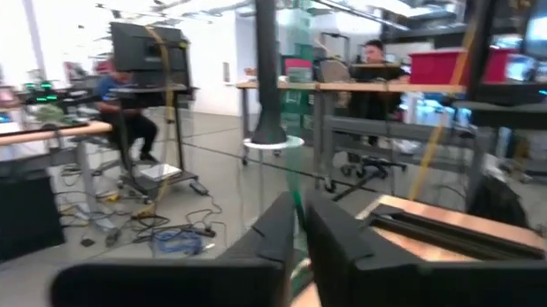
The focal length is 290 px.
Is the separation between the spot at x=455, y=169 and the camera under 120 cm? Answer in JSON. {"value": false}
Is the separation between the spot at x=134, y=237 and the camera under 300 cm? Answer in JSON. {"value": true}
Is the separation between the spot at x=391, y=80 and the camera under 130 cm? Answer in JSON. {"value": false}
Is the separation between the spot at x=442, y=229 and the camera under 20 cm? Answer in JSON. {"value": false}
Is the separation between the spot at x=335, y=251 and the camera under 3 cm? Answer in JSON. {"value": false}
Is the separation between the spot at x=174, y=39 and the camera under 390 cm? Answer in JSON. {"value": true}
